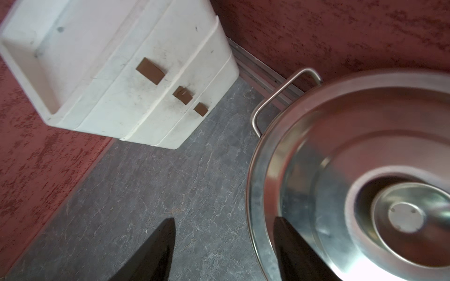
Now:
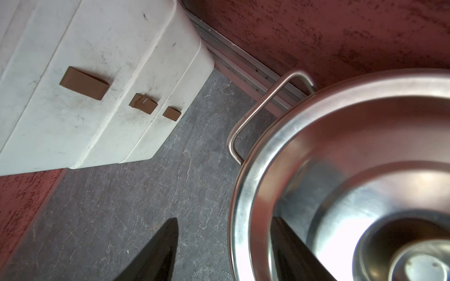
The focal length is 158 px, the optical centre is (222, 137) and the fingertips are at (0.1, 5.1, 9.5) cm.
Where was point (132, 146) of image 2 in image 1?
[166, 132]
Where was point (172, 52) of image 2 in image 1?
[210, 57]
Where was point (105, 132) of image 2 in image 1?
[152, 114]
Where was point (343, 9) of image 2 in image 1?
[346, 27]
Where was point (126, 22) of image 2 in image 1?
[184, 31]
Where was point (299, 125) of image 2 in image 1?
[310, 106]
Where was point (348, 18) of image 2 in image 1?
[350, 34]
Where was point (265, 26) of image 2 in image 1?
[285, 42]
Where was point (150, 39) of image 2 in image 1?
[196, 45]
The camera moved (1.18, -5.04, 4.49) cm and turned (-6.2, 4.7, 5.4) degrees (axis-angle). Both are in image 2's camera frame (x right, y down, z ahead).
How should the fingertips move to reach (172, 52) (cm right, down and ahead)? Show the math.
Same point in image 1: (210, 57)
Lens distortion: small, but non-square pixels can throw off triangulation
Depth by eye ≈ 22.6 cm
Right of the camera ≈ -7.1 cm
Down from the camera ≈ -11.4 cm
From the fingertips = (right, down, depth) - fingertips = (-7.1, -11.4, 22.6) - (0.1, 5.1, 9.5) = (-7.2, -16.5, 13.1) cm
If I closed now, would that point be between the fingertips? no
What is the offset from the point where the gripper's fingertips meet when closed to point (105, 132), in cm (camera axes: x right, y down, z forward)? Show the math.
Same point in image 1: (152, 114)
Lens distortion: small
Corrected for the turn = (152, 114) rotated by (6.2, -4.7, -5.4) degrees = (131, 103)
Shift in y = 103 - 132 = -29 px
Pixels from centre = 103 - 137 = -34 px
Depth = (focal length * move down - pixels from centre * move ahead) / shift = (158 * (-5.04) - (-34) * 4.49) / (-29) = (-796.32 - (-152.66)) / (-29) = -643.66 / (-29) = 22.2 cm
Right of the camera = (x - centre x) * depth / focal length = (105 - 222) * 22.2 / 158 = -16.4 cm
Down from the camera = (y - centre y) * depth / focal length = (132 - 137) * 22.2 / 158 = -0.7 cm
From the fingertips = (right, down, depth) - fingertips = (-16.4, -0.7, 22.2) - (0.1, 5.1, 9.5) = (-16.5, -5.8, 12.7) cm
If I closed now, would that point be between the fingertips? no
